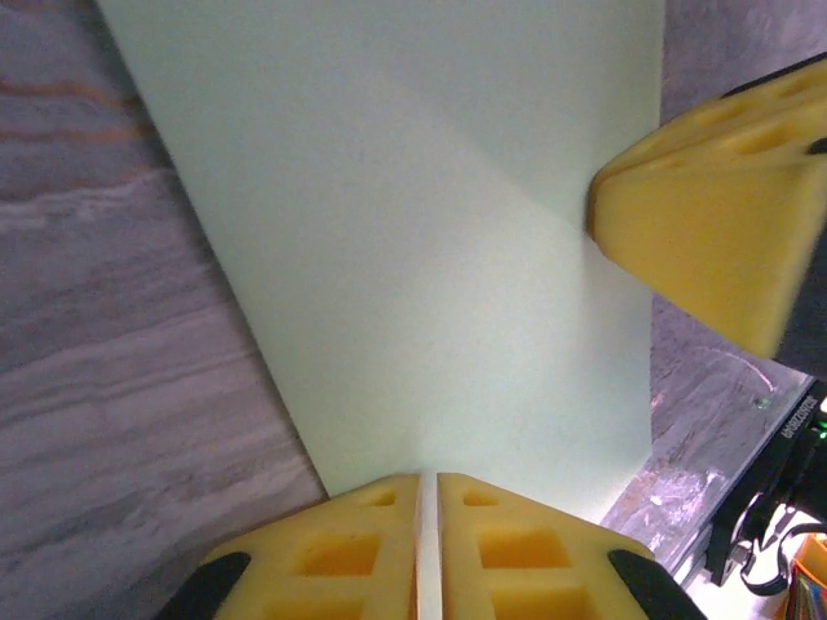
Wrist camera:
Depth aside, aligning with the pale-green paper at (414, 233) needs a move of 0 cm left and 5 cm up.
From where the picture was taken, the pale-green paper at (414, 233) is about 8 cm away.
